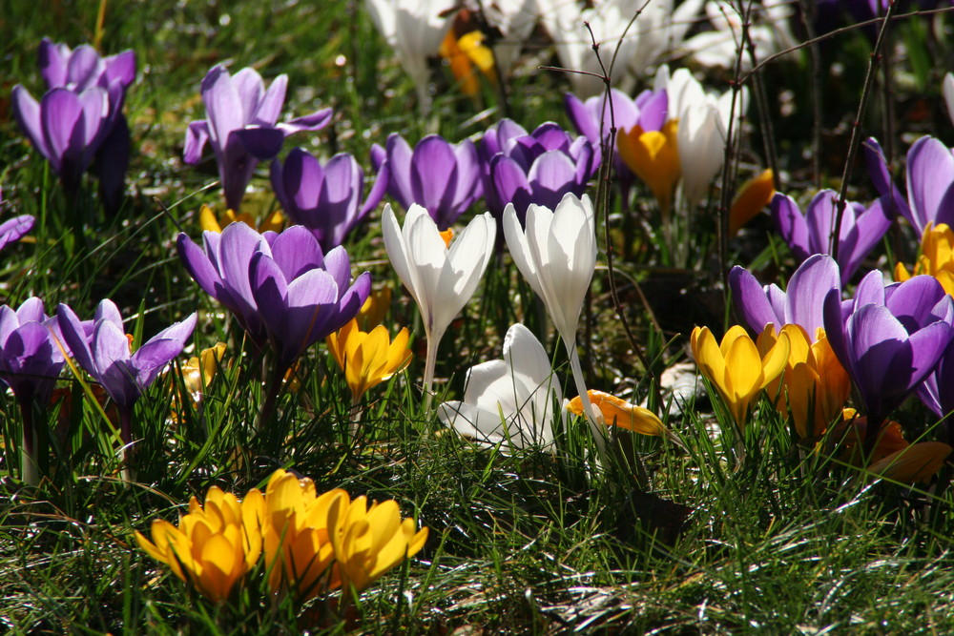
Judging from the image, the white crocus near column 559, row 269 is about 4 in long.
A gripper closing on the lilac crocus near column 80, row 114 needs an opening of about 2 in.
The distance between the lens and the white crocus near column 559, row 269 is 21 in.
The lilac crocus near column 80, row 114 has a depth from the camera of 28 in.
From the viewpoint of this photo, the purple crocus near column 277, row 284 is 21 in away.
